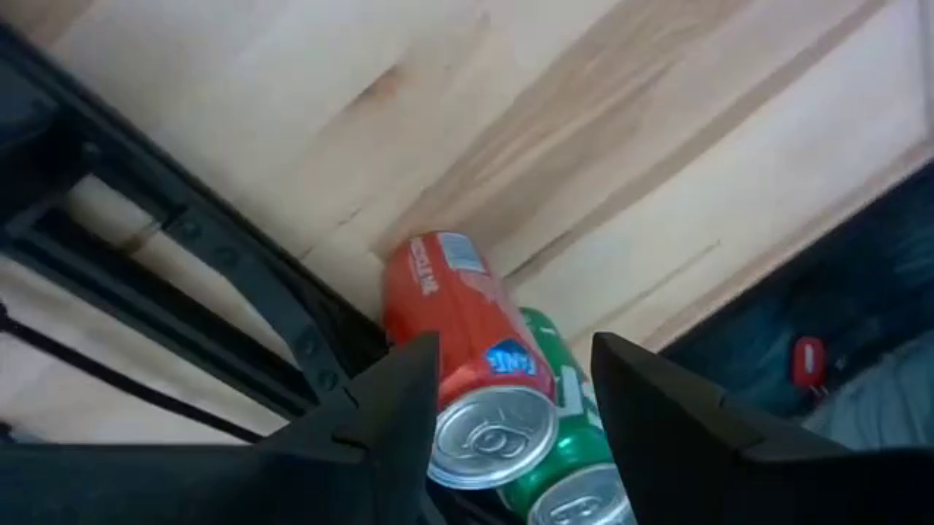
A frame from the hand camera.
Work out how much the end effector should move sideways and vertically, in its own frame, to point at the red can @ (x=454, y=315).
Move 1.7 centimeters left and 3.0 centimeters down.
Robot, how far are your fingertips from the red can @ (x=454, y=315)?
Distance is 8.7 centimeters.
